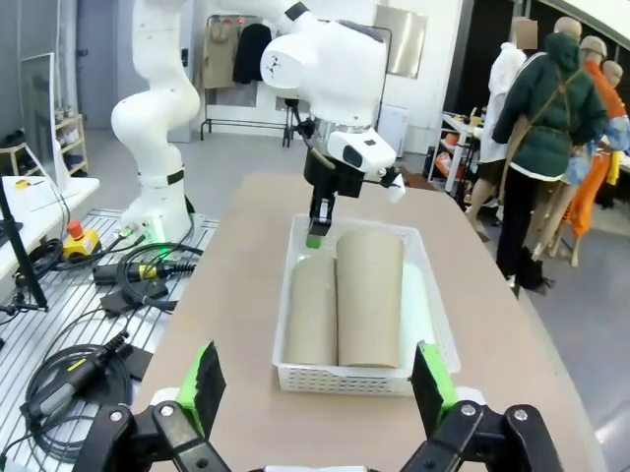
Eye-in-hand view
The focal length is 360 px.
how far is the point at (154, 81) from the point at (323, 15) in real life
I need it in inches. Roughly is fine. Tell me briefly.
About 133in apart.
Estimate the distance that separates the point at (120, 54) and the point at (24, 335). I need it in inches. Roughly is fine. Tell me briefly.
Approximately 153in.
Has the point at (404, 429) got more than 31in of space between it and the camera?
no
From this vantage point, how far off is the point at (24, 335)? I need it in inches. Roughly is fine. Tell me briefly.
Maybe 22in.
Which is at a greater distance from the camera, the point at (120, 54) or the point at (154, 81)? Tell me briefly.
The point at (120, 54) is further.
